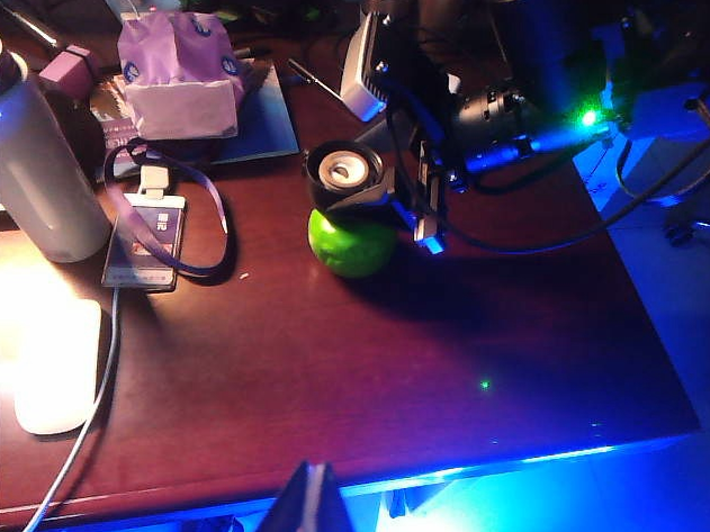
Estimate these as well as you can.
What's the straight distance from pixel (11, 470) over to pixel (249, 183), in cm?
~32.0 centimeters

Need the farther of pixel (11, 470) and pixel (198, 164) from the camera.
That's pixel (198, 164).

How far away does pixel (519, 56) sit from the point where this was shot, in cm?
Looks like 29.6 centimeters.

I'd like the distance from the camera to pixel (280, 101). (in cm)
That's 59.4 centimeters.

